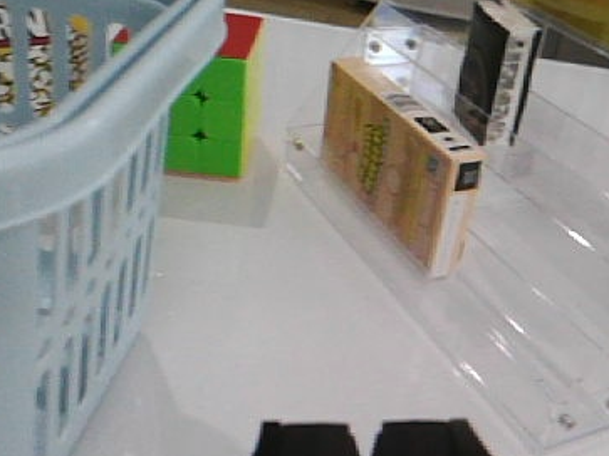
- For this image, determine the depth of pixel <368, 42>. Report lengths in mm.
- 597 mm
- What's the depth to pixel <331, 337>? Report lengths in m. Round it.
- 0.45 m
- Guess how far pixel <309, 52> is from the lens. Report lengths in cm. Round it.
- 82 cm
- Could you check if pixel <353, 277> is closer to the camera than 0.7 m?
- yes
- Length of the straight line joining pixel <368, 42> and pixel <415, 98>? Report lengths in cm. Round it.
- 9 cm
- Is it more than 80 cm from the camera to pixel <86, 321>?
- no
